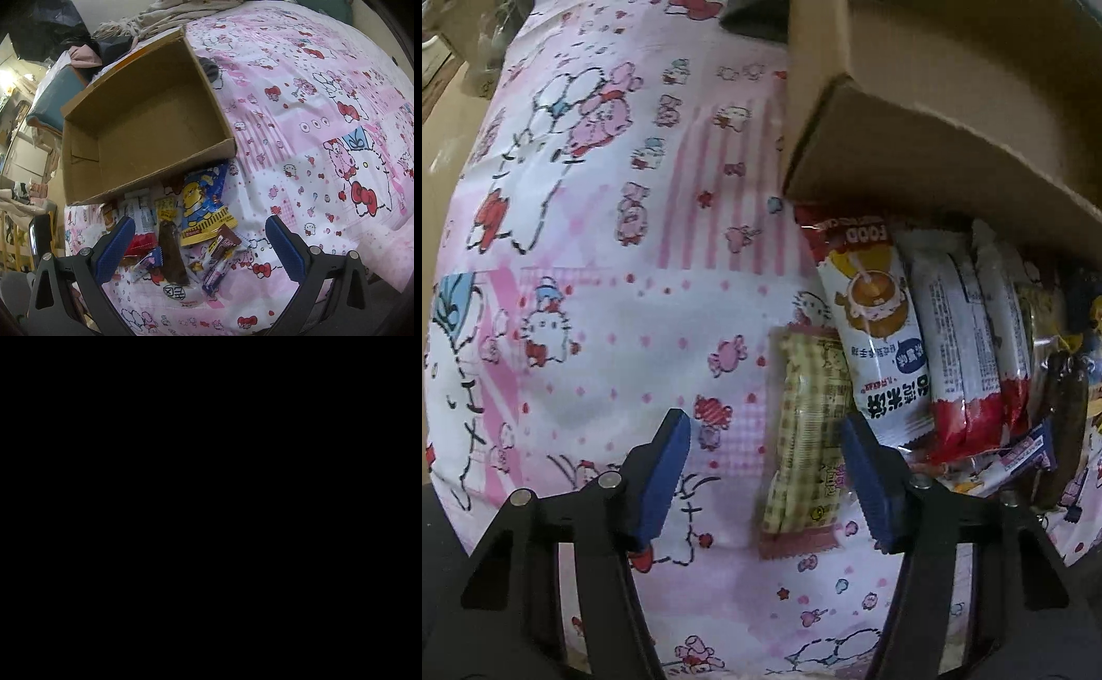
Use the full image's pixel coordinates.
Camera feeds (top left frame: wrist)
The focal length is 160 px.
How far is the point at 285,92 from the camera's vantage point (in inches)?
8.65

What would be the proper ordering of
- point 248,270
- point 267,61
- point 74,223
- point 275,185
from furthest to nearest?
point 74,223 → point 267,61 → point 275,185 → point 248,270

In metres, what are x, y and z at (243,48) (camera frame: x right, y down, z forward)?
(0.107, -0.313, 0.303)

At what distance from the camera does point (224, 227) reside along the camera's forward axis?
0.18m

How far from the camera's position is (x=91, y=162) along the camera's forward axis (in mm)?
287

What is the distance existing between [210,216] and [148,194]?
122 millimetres

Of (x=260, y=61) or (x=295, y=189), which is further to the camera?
(x=260, y=61)

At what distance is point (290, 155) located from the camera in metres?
0.19

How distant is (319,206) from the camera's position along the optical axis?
0.527 ft

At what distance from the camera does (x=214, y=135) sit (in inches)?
9.68

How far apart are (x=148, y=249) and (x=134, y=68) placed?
0.28 m

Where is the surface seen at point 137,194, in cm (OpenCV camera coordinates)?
(-10.5, 3.8, 25.2)

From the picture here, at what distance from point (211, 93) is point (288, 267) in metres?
0.17

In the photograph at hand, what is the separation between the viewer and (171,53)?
0.20 meters

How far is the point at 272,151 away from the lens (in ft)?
0.67

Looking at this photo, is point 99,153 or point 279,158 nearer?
point 279,158

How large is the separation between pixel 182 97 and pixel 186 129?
70 millimetres
